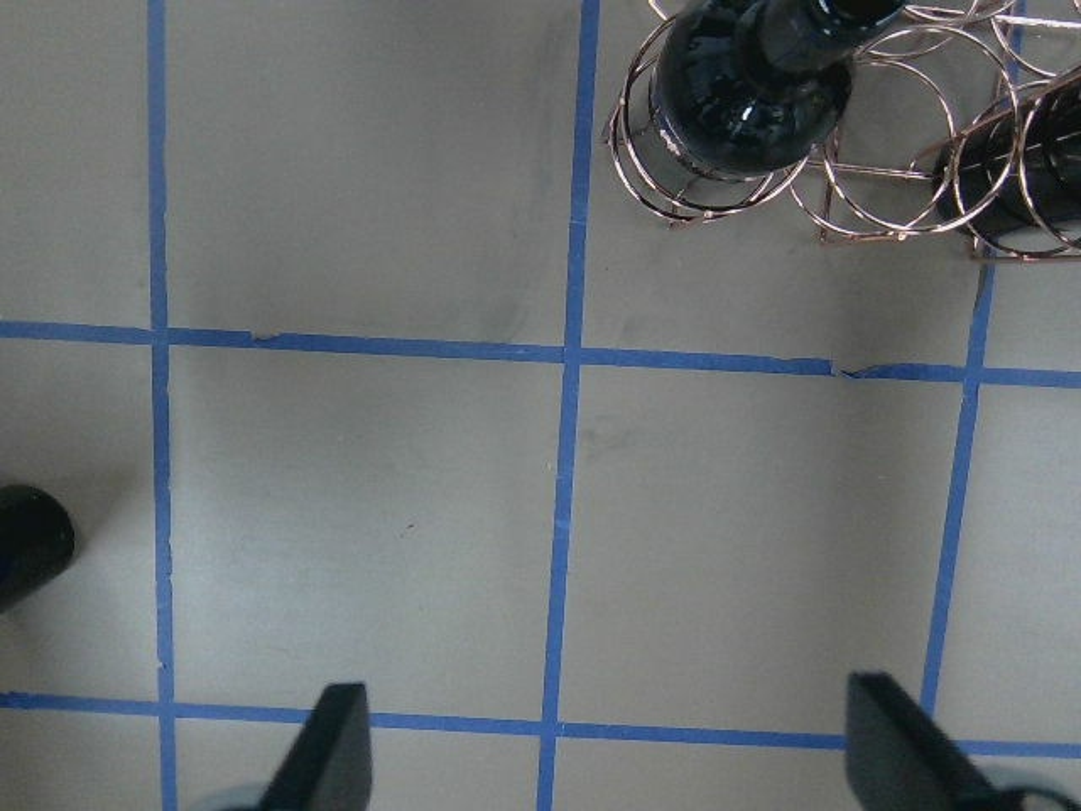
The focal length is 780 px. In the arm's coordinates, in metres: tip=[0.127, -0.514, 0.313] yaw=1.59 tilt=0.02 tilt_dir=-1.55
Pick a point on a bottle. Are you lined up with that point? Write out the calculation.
Bottle: at (752, 80)
Going straight down, the gripper lands at: (574, 453)
Offset right in the image ≈ 0.059 m
Offset up in the image ≈ 0.158 m
Image right, in the arm's axes = (cos(yaw), sin(yaw)) = (cos(1.59), sin(1.59)) = (-0.019, 1.000)
Image up, in the arm's axes = (-sin(yaw), cos(yaw)) = (-1.000, -0.019)
Move = offset right · image right + offset up · image up = 0.059 · (-0.019, 1.000) + 0.158 · (-1.000, -0.019) = (-0.159, 0.056) m
Goal = tip + move = (0.127, -0.514) + (-0.159, 0.056) = (-0.032, -0.458) m
Length of the move = √((-0.159)² + 0.056²) = 0.169 m
Lined up (within 0.02 m)? 0.169 ≥ 0.02, so no
